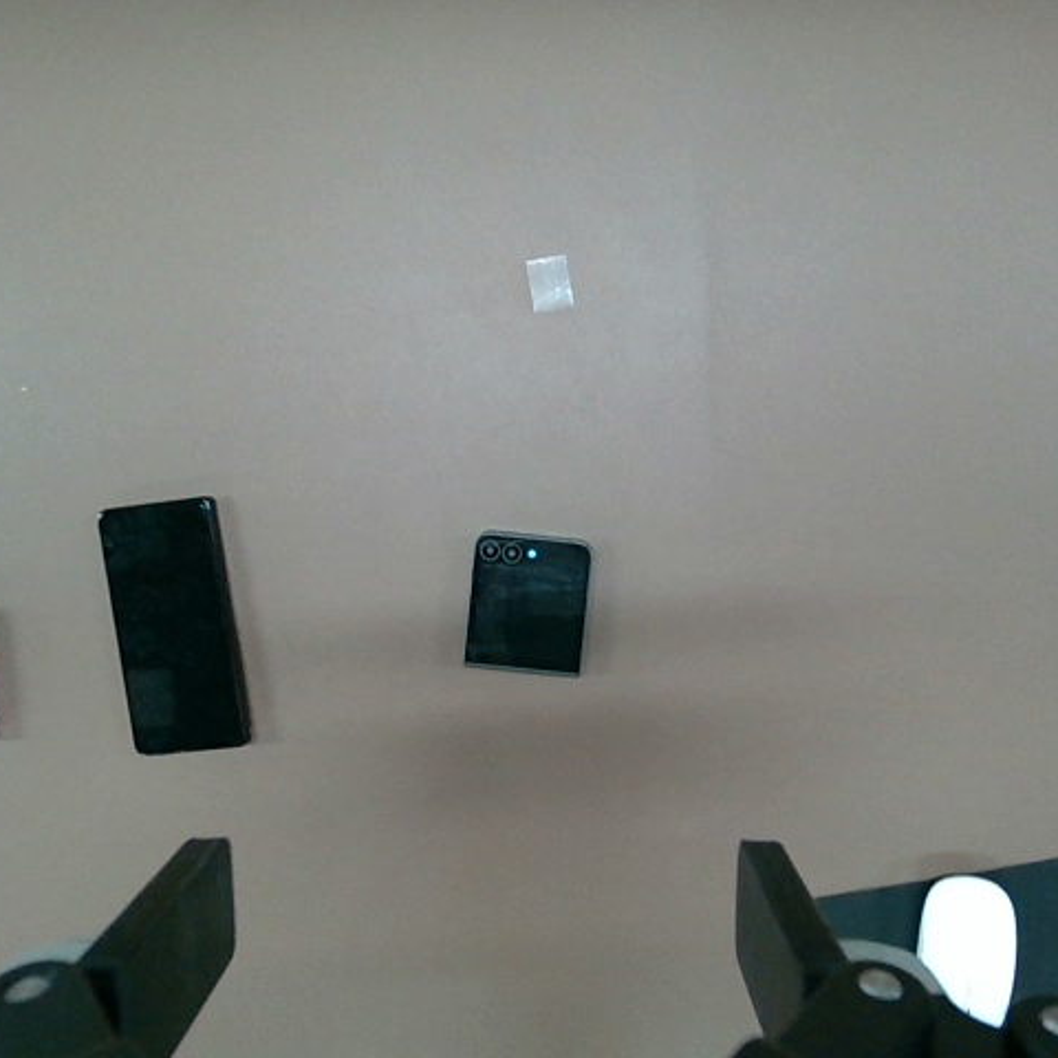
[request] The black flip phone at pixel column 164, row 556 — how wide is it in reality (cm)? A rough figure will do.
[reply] 7 cm
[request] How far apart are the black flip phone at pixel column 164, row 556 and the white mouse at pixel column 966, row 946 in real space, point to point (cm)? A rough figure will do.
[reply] 56 cm
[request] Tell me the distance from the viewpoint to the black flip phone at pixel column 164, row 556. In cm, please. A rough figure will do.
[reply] 53 cm
